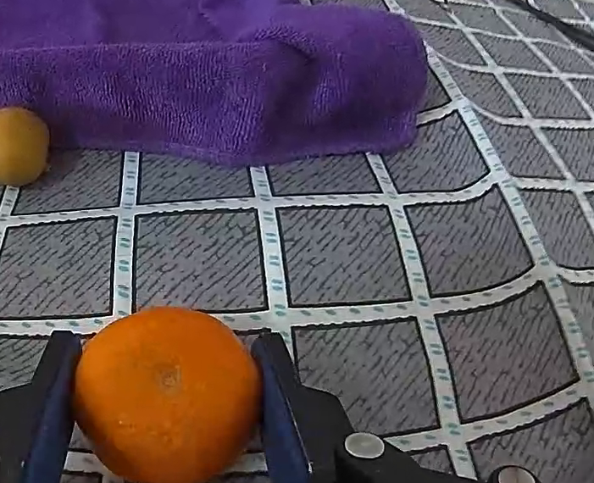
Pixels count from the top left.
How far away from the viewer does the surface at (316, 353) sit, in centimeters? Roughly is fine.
14 centimeters

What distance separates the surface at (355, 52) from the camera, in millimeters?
163 millimeters

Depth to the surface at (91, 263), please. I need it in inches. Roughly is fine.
6 inches

